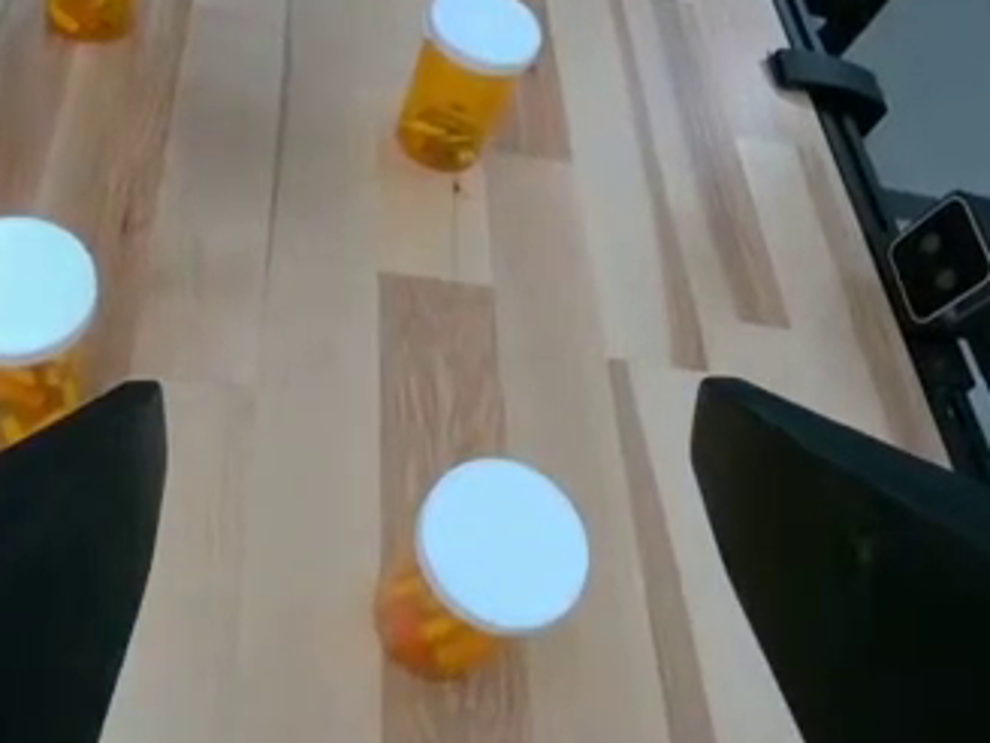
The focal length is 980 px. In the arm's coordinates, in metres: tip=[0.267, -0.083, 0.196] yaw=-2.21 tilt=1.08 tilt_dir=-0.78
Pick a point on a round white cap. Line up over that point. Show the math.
Round white cap: at (481, 22)
Where the gripper would land: below the picture
Offset right in the picture ≈ 0.070 m
Offset up in the picture ≈ 0.255 m
Picture right, in the arm's axes = (cos(yaw), sin(yaw)) = (cos(-2.21), sin(-2.21)) = (-0.597, -0.803)
Picture up, in the arm's axes = (-sin(yaw), cos(yaw)) = (0.803, -0.597)
Move = offset right × picture right + offset up × picture up = 0.070 × (-0.597, -0.803) + 0.255 × (0.803, -0.597) = (0.163, -0.208) m
Target = tip + move = (0.267, -0.083) + (0.163, -0.208) = (0.430, -0.291) m
Length of the move = √(0.163² + (-0.208)²) = 0.264 m
Lined up before the move (within 0.02 m)? 0.264 ≥ 0.02, so no
